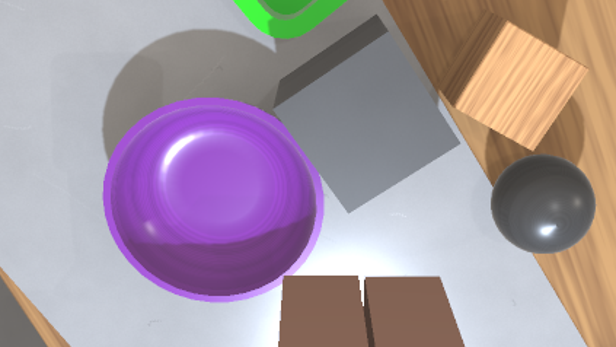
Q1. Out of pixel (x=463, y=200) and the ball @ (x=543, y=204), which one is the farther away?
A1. Pixel (x=463, y=200) is deeper.

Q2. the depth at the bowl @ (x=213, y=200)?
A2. The camera is 0.290 metres from the bowl @ (x=213, y=200).

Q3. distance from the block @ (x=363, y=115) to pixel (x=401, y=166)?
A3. About 0.023 metres apart.

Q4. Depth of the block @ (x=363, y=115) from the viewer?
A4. It's 0.232 metres away.

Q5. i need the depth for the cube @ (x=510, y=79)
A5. I'd estimate 0.240 metres.

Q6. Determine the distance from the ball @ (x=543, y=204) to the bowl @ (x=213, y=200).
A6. The distance is about 0.133 metres.

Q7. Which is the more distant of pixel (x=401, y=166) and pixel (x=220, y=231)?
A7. Pixel (x=220, y=231), by depth.

